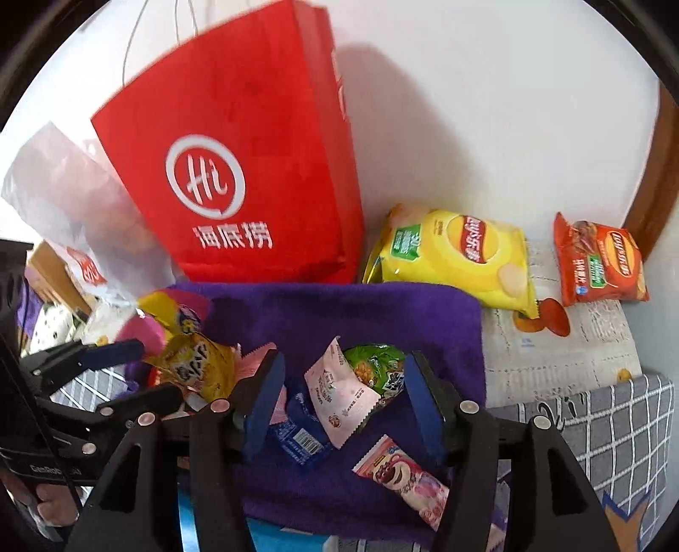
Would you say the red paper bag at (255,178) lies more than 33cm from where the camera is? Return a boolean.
False
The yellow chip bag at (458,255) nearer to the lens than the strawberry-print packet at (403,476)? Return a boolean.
False
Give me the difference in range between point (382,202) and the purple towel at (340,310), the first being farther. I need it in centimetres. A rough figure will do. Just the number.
6
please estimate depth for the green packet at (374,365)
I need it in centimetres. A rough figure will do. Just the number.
18
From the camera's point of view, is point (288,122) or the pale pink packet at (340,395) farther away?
pale pink packet at (340,395)
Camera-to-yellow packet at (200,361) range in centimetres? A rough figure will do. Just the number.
17
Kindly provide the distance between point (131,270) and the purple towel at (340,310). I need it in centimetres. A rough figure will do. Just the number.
28
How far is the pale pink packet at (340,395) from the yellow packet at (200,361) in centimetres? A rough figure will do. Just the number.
11
